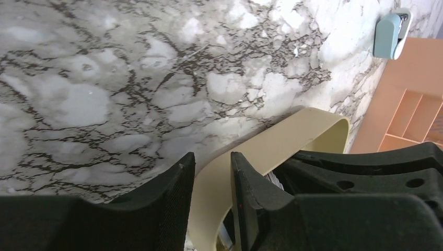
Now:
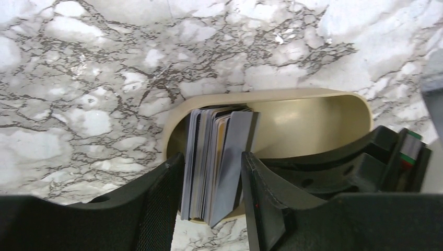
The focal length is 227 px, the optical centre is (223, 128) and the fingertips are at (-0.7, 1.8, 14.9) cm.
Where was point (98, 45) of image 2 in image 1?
out of view
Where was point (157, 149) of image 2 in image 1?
[159, 153]
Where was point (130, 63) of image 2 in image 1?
[163, 27]
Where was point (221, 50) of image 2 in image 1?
[255, 47]
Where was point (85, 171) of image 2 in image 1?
[42, 186]
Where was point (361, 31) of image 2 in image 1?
[337, 63]
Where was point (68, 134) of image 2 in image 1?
[27, 119]
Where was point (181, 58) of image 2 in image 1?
[218, 42]
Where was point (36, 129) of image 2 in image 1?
out of view
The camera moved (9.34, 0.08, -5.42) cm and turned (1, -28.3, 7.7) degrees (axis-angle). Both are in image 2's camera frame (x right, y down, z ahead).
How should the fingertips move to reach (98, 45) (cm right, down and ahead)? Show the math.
Same point in image 1: out of view, so can't triangulate
Depth by eye ≈ 16.5 cm
Right of the camera = (x − centre x) × depth / focal length = (98 − 223) × 16.5 / 227 = -9.1 cm
Down from the camera = (y − centre y) × depth / focal length = (45 − 128) × 16.5 / 227 = -6.0 cm
From the fingertips = (right, down, depth) − fingertips = (-9.1, -6.0, 16.5) − (-0.7, 1.8, 14.9) = (-8.4, -7.8, 1.6) cm
Between the fingers? no
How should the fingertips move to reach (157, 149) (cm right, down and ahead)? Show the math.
Same point in image 1: (159, 153)
Lens distortion: small
With the camera's turn undone = (159, 153) rotated by (-1, 28.3, -7.7) degrees = (277, 157)
Shift in x = 277 − 157 = 120 px
Pixels from centre = 277 − 223 = 54 px
Depth = (focal length × move right − pixels from centre × move ahead) / shift = (227 × 9.34 − 54 × (-5.42)) / 120 = (2120.18 − (-292.68)) / 120 = 2412.86 / 120 = 20.1 cm
Right of the camera = (x − centre x) × depth / focal length = (157 − 223) × 20.1 / 227 = -5.8 cm
Down from the camera = (y − centre y) × depth / focal length = (149 − 128) × 20.1 / 227 = 1.9 cm
From the fingertips = (right, down, depth) − fingertips = (-5.8, 1.9, 20.1) − (-0.7, 1.8, 14.9) = (-5.1, 0.1, 5.2) cm
Between the fingers? no
